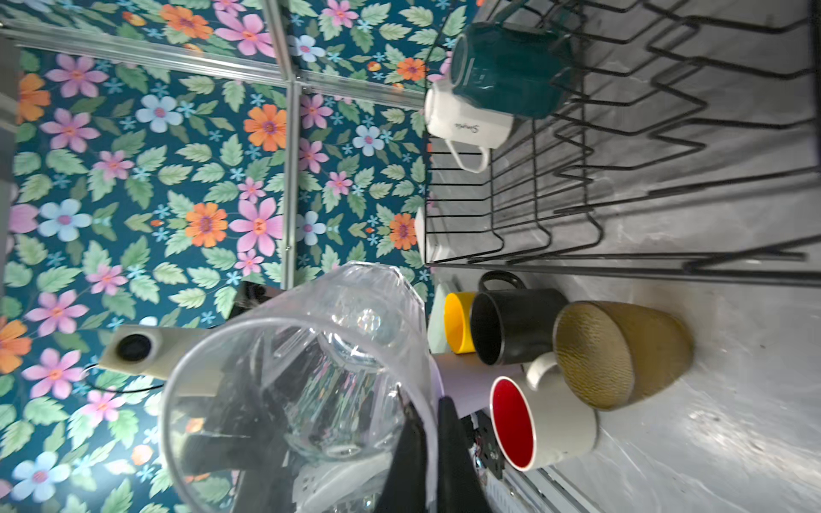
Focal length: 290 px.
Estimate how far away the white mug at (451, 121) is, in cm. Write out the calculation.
Real size ≈ 11.7 cm
Edges: (424, 106), (496, 147)
Apparent size = sqrt((496 - 424)^2 + (147 - 106)^2) = 83 px
Depth = focal length * real size / apparent size = 290 * 11.7 / 83 = 40.9 cm
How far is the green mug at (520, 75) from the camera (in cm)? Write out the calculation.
Real size ≈ 12.2 cm
Edges: (468, 26), (555, 109)
Apparent size = sqrt((555 - 468)^2 + (109 - 26)^2) = 120 px
Depth = focal length * real size / apparent size = 290 * 12.2 / 120 = 29.5 cm
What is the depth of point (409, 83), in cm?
83.2
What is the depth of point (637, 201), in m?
0.26
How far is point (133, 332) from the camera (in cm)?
23.4
